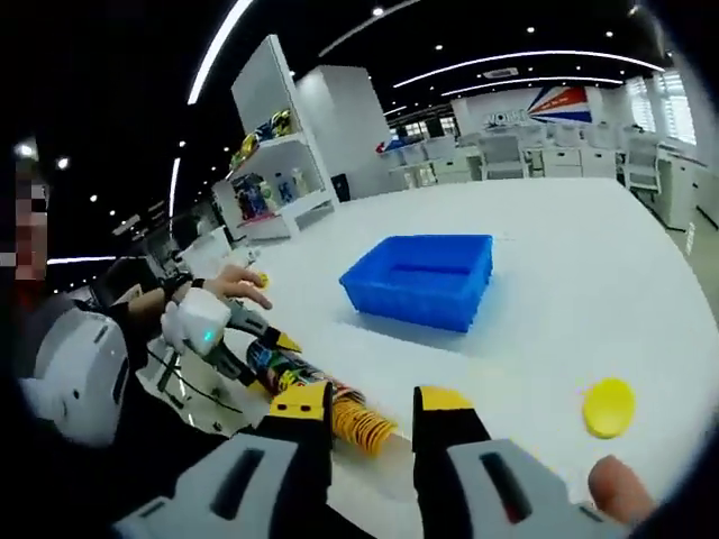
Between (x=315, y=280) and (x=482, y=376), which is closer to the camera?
(x=482, y=376)

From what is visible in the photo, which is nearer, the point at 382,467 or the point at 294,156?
the point at 382,467

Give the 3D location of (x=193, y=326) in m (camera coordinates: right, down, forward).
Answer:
(-0.199, 0.063, 0.205)

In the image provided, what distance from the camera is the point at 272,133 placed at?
42.95 inches

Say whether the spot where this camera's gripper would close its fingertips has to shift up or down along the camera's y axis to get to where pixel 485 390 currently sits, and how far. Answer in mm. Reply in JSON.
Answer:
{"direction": "down", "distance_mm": 81}

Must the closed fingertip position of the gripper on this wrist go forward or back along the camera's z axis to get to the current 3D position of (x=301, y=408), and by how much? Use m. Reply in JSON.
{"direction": "back", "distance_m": 0.047}

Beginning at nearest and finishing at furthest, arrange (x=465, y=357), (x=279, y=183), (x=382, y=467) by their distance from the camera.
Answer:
(x=382, y=467)
(x=465, y=357)
(x=279, y=183)

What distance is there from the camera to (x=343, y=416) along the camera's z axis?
7.76 inches

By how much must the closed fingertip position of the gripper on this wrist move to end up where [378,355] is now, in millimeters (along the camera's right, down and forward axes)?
(-2, 69, 204)

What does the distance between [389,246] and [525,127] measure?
215.3cm

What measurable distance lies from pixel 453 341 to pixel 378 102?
155.84 inches

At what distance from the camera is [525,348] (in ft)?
0.80

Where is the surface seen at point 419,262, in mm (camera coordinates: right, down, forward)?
(98, -16, 479)

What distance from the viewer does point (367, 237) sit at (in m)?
0.78

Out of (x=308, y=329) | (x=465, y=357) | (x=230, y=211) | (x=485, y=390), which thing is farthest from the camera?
(x=230, y=211)

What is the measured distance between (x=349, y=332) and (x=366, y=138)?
3.19 m

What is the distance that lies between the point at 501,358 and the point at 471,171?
2.36 m

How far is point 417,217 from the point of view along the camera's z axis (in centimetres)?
80.4

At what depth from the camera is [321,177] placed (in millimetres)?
1297

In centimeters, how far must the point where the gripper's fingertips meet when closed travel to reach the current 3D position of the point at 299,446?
7.9

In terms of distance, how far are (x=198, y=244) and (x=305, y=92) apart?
113.34 inches

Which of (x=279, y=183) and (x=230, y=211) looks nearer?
(x=279, y=183)

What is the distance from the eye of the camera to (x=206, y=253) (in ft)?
3.22

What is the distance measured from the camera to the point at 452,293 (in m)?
0.28

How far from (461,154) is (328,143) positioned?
1733mm

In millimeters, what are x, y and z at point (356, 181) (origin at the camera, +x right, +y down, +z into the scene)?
(-193, -1139, 2886)

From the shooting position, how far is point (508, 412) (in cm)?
18.6
